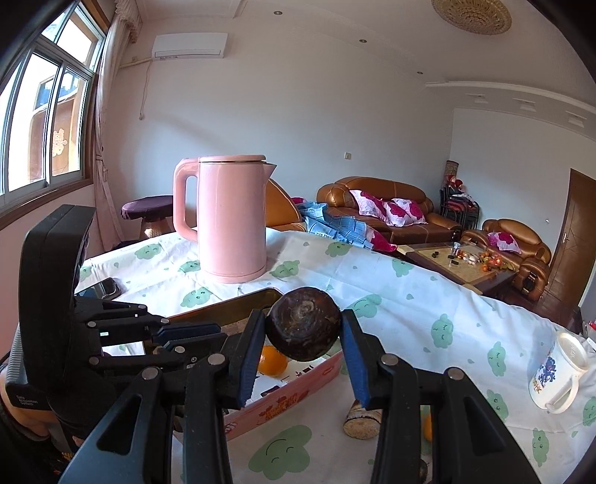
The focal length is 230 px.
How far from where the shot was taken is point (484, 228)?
9.112 ft

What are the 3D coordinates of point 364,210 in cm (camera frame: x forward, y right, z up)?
(234.6, 67.5, 49.0)

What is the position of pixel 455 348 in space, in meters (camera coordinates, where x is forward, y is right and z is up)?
(0.279, 0.245, -0.146)

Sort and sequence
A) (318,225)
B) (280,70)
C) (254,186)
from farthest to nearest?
(280,70) > (318,225) > (254,186)

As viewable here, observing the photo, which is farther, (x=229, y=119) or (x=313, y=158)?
(x=313, y=158)

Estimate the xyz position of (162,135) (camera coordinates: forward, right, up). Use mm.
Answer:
(1795, -1429, 1249)

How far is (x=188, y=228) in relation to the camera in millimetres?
424

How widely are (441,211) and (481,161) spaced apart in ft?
4.347

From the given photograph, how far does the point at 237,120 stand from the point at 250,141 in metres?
0.286

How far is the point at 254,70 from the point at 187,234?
2498 millimetres

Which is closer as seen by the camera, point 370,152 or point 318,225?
point 318,225

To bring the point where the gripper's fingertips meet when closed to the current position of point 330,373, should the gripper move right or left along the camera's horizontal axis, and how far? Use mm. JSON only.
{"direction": "right", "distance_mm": 31}

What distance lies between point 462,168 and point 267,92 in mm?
3689

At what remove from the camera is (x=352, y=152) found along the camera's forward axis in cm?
274.2

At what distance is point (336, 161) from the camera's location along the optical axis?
271.0 centimetres

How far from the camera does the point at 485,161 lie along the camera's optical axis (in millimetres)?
2832

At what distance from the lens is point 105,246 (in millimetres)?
1588

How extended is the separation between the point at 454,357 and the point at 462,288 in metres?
0.139

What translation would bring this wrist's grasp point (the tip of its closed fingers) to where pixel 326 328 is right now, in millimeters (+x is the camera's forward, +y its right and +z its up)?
(-25, 11, 2)

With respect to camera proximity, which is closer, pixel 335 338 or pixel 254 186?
pixel 335 338

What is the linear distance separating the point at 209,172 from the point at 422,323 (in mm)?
438

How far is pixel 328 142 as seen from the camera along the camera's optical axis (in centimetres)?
256.9

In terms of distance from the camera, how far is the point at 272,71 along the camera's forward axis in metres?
1.946

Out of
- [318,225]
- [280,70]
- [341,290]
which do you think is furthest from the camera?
[280,70]

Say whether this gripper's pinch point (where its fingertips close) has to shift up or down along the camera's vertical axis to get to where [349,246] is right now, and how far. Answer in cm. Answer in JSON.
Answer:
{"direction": "up", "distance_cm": 5.7}

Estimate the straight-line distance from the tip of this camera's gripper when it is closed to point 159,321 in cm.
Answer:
11.9

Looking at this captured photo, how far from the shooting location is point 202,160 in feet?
1.127
